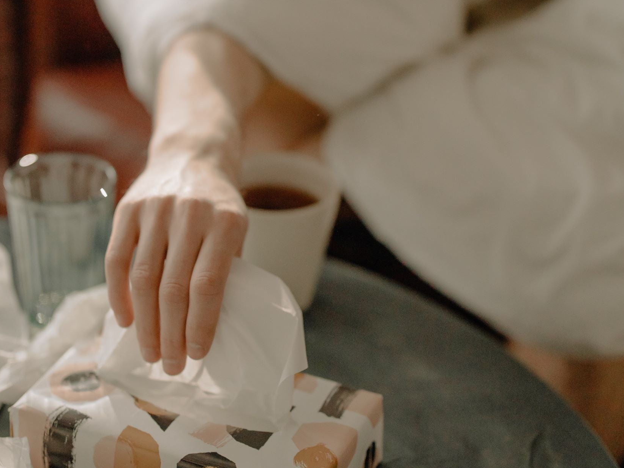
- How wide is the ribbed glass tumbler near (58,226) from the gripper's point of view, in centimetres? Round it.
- 7 centimetres, roughly.
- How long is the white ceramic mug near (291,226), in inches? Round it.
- Around 5 inches, longest side.
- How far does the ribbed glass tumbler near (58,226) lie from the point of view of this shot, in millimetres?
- It's 939 millimetres away.
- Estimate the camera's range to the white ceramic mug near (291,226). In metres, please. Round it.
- Around 0.96 metres.
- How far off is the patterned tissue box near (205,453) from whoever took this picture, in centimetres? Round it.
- I'd say 77 centimetres.
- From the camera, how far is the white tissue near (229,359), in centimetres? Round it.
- Estimated at 80 centimetres.
